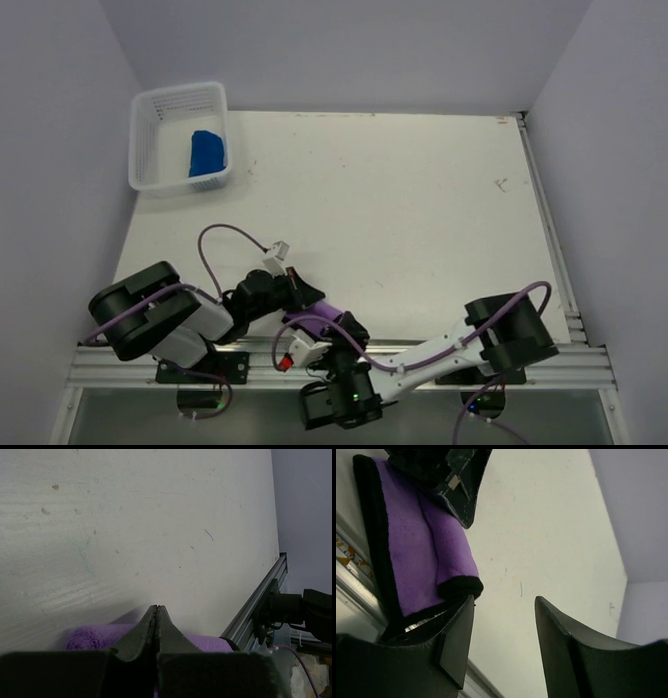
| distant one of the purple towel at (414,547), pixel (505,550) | pixel (505,550) |
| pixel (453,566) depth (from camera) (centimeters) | 19.1 |
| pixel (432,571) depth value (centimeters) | 19.5 |
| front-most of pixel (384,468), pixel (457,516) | pixel (384,468) |
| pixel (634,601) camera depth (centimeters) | 79.1 |
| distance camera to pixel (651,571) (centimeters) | 79.2 |
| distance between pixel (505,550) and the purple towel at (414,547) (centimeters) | 14.7 |
